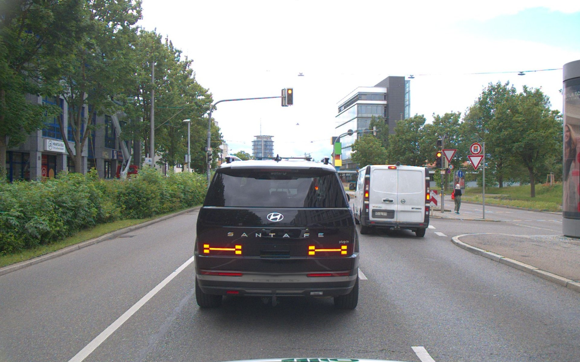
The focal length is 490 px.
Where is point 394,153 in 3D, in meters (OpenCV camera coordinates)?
(13.72, -3.25, 67.05)

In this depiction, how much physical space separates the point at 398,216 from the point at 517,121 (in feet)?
133

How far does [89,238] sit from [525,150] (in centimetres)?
4054

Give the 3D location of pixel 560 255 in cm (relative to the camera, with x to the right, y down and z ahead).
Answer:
(525, 147, 962)

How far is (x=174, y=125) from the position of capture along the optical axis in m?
45.7

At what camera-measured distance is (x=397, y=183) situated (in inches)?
529

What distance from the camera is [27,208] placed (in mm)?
10636

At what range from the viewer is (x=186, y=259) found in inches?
372

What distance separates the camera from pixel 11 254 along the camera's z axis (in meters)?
9.77

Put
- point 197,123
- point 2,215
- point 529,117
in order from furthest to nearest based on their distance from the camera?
point 197,123
point 529,117
point 2,215

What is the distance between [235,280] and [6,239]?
6879 millimetres

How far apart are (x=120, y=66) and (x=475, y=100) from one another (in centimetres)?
5090

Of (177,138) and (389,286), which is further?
(177,138)

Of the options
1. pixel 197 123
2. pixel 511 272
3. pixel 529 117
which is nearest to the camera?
pixel 511 272

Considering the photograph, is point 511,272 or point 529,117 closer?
point 511,272

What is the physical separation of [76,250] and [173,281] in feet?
16.3

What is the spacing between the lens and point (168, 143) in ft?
152

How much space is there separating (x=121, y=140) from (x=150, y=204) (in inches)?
1023

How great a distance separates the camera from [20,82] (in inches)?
749

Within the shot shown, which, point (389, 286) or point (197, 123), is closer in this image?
point (389, 286)

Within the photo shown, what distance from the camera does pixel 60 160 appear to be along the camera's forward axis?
3462 cm

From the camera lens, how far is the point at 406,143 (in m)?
67.6

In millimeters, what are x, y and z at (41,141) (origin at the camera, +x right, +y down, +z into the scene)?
(-16235, -2224, 31248)
